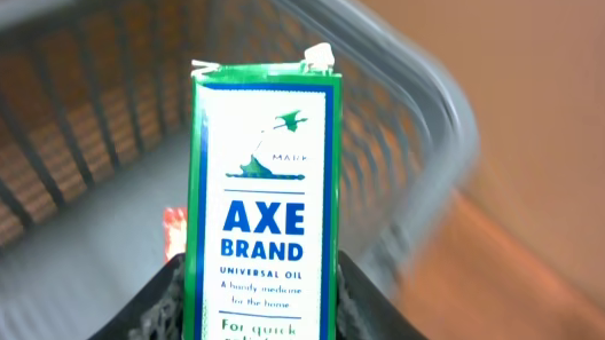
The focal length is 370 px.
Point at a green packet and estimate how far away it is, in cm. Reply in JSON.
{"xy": [267, 113], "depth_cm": 8.1}
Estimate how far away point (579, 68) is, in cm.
40.4
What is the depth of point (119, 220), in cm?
42.1
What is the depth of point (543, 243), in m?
0.55
